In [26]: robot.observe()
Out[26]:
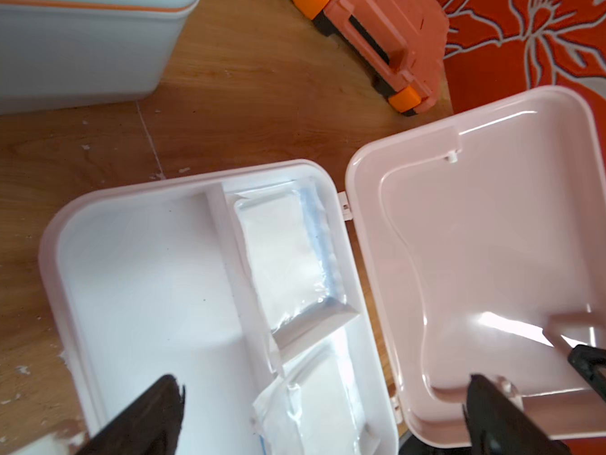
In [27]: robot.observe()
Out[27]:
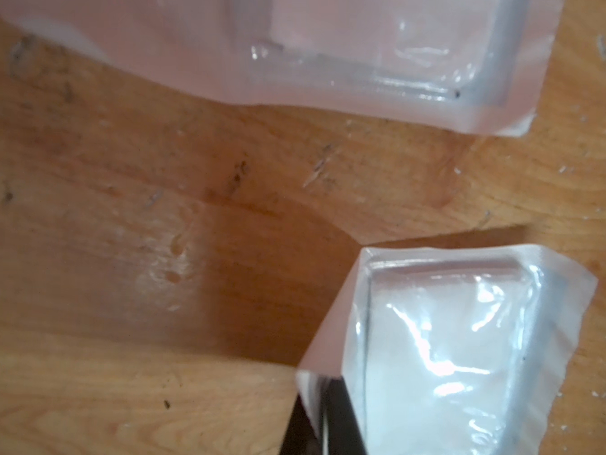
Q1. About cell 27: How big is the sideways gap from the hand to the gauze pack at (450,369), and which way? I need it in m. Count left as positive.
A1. -0.045

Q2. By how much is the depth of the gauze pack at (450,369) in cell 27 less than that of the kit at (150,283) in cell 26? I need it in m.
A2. 0.046

